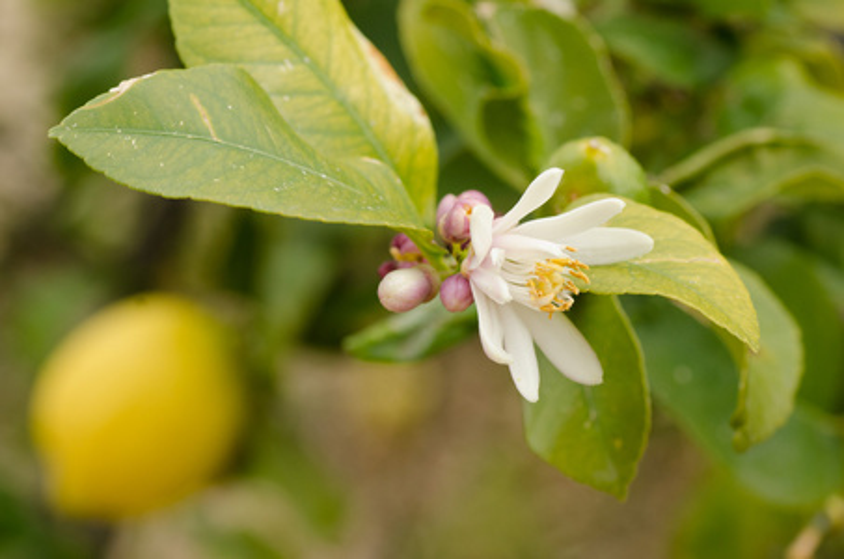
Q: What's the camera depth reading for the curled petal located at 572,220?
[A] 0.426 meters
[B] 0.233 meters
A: B
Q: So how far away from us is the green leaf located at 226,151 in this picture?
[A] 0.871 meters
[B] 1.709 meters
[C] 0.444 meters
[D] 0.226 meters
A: D
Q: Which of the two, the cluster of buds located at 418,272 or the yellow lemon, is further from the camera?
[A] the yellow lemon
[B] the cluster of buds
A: A
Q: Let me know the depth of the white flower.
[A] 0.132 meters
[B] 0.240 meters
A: B
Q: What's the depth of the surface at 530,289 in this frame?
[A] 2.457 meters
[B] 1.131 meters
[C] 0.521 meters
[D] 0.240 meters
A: D
